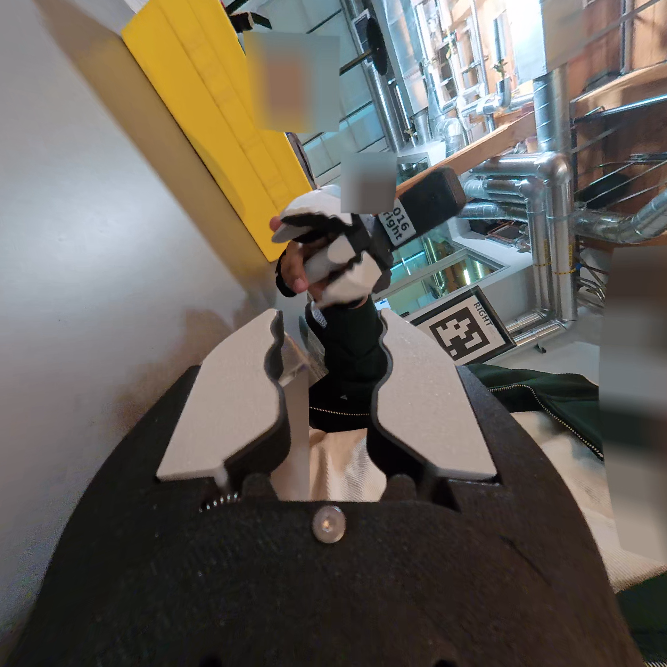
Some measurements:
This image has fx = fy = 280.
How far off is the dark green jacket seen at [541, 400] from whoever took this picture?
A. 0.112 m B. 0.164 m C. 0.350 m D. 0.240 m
C
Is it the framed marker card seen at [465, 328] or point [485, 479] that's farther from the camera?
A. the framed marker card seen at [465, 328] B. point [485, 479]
A
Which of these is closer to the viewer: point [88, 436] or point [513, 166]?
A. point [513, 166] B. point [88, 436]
B
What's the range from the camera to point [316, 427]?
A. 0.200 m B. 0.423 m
B
